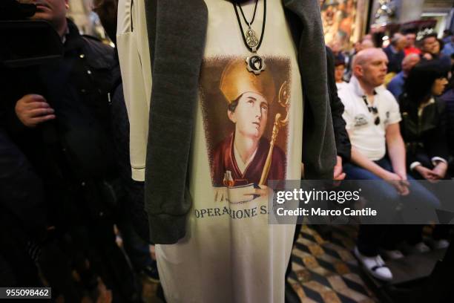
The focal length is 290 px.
Give the 3D distance separating the eyeglasses at <372, 111> and the seated man at <370, 153>. [m] Round it.
Answer: about 0.2 m
How far is the eyeglasses at <372, 111> from where the picture was taken? [m] Round it.
Answer: about 1.5 m
Relative to the camera, is the surface at <85, 66> farther off than the white sneaker at <374, 266>?
Answer: no
What depth does the camera see the woman with dark hair at <426, 133> at? [m] Round it.
Answer: about 1.6 m
Figure out the depth difference between the seated man at <370, 153> and the closer surface at <220, 207>
[m] Round it.
Answer: about 0.7 m
The surface at <448, 138> — depth? [m] Round it.
Answer: about 1.7 m
